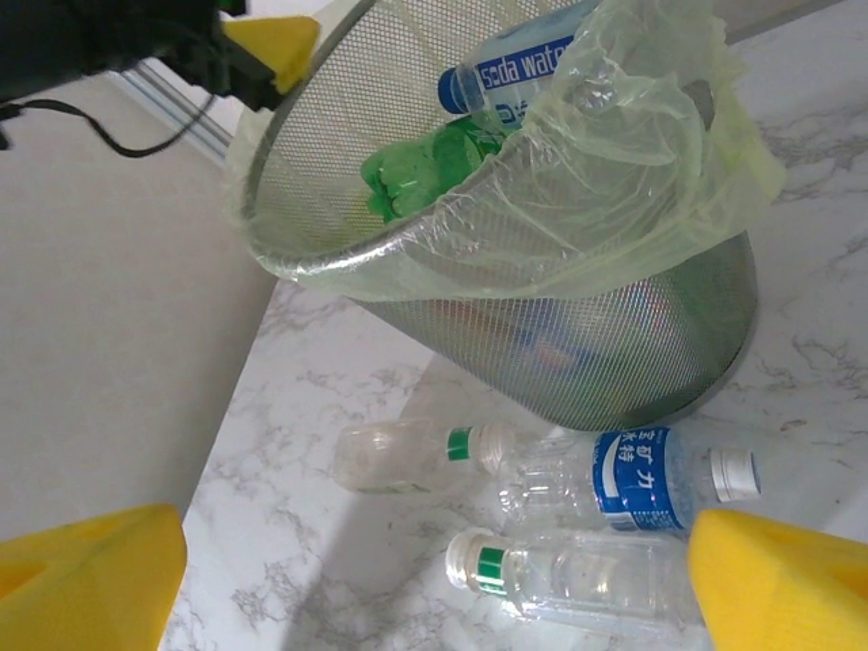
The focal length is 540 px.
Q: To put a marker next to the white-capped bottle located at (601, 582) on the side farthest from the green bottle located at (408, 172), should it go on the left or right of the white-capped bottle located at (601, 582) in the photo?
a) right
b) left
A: a) right
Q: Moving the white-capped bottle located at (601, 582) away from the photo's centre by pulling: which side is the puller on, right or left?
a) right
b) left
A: a) right
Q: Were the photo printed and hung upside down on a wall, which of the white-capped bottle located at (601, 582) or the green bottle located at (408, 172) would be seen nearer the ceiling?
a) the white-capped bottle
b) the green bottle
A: a) the white-capped bottle
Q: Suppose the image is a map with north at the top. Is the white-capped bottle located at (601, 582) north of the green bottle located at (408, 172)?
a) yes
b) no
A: b) no
